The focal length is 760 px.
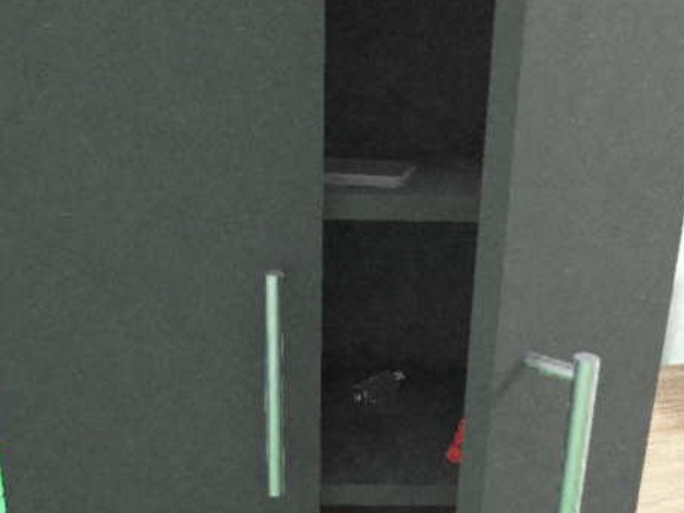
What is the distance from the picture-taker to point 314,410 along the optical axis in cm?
51.4

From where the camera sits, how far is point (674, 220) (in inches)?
18.57

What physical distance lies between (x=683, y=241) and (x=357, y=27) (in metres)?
0.915

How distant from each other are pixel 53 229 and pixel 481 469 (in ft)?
0.977

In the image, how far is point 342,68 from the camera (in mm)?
675

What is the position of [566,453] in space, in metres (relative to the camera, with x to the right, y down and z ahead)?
(0.105, 0.092, 0.350)

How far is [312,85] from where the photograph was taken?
17.97 inches

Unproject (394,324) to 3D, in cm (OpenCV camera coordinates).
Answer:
(5.1, 6.6, 74.0)

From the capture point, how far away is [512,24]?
30.5 centimetres

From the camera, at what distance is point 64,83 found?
0.454 meters

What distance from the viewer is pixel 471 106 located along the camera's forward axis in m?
0.685

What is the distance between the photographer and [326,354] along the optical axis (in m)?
0.747

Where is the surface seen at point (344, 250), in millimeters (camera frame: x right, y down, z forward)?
(2, -6, 719)

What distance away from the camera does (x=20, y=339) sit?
496mm
